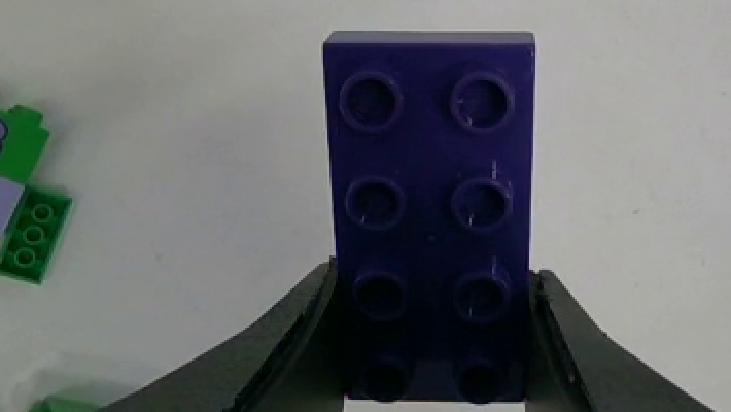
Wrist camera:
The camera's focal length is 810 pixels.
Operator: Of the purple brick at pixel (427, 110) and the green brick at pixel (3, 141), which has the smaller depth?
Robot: the purple brick
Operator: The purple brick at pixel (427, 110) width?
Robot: 3 centimetres
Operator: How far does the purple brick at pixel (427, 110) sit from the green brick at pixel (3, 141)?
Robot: 19 centimetres
